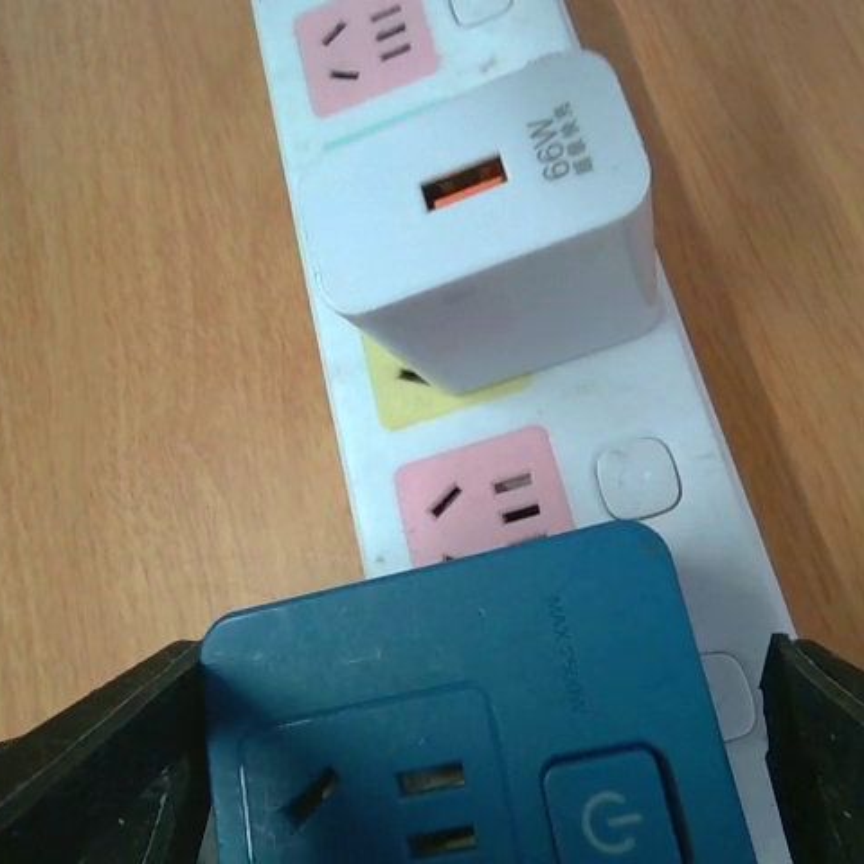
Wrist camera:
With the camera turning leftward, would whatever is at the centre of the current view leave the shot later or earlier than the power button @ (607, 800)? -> Later.
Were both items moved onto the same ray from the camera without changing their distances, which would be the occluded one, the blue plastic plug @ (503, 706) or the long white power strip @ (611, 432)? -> The long white power strip.
